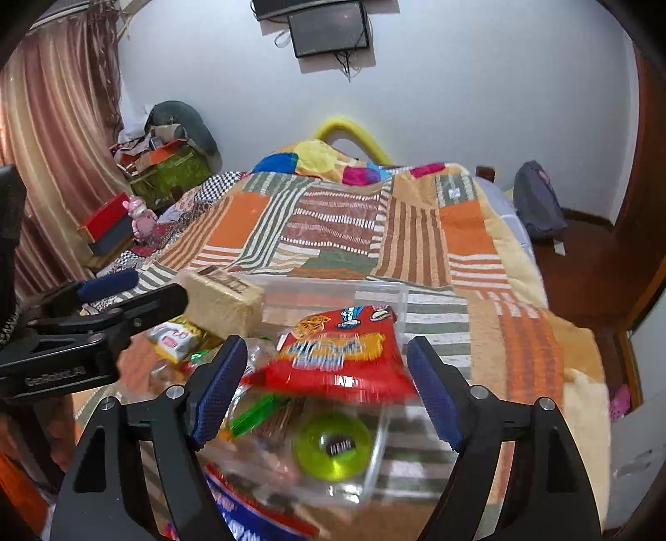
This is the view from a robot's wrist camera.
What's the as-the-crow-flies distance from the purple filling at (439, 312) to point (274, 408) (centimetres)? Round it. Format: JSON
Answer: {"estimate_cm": null}
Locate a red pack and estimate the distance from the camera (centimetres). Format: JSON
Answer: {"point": [337, 354], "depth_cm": 13}
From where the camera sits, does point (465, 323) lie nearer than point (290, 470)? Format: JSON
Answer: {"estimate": false}
